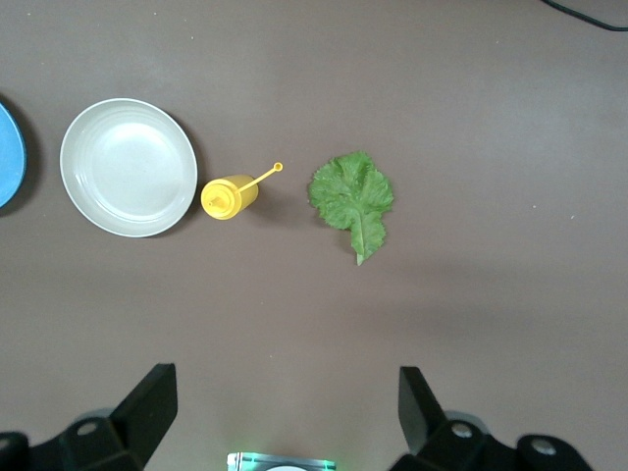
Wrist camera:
Is the gap between the camera and the spot at (415, 263) smaller than 1400mm? (Y/N)
=> Y
From the camera, how far is the spot at (542, 257)? (Unit: millimeters)
=> 605mm
What's the distance from my viewpoint to the spot at (490, 55)? (Unit: millimeters)
=> 540mm
